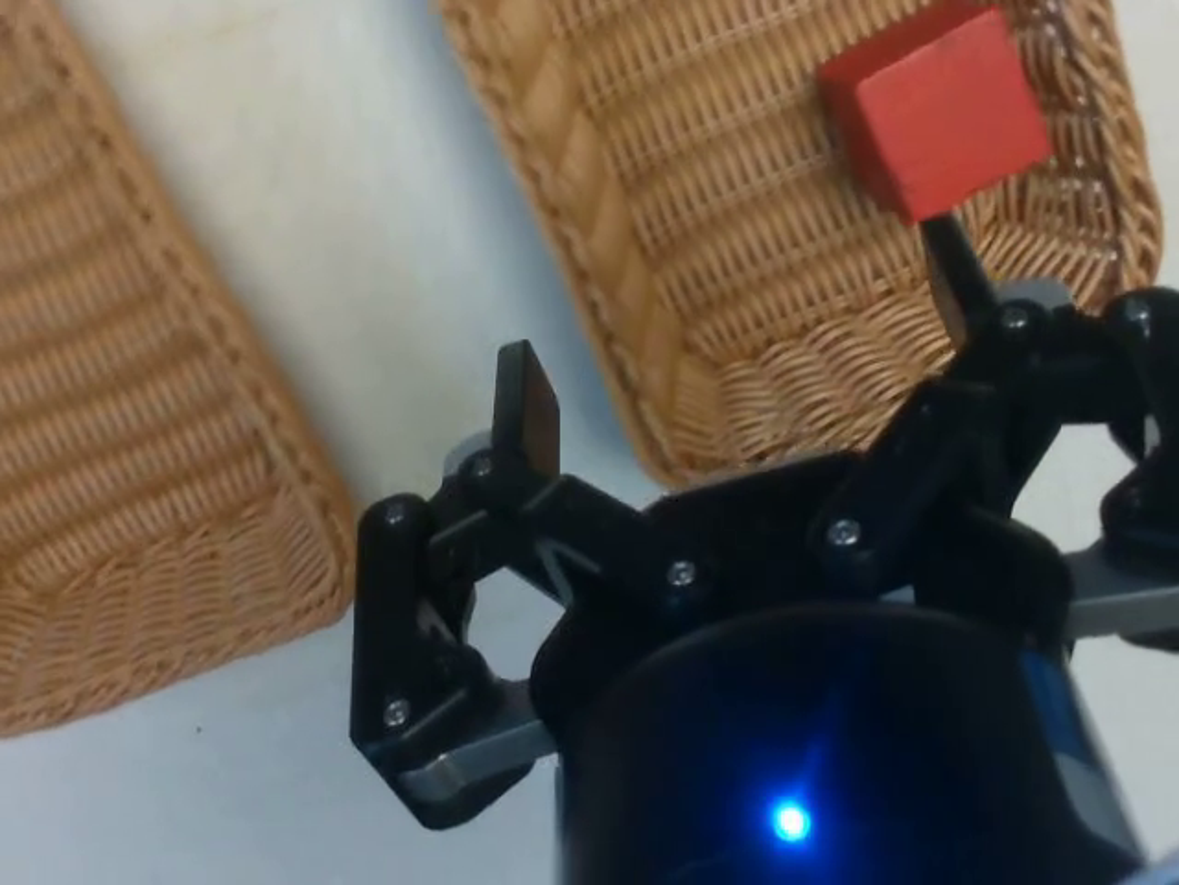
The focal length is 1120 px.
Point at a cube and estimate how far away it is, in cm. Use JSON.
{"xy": [936, 111], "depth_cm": 34.9}
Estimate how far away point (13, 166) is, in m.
0.398
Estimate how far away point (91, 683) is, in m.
0.437
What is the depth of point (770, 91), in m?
0.396
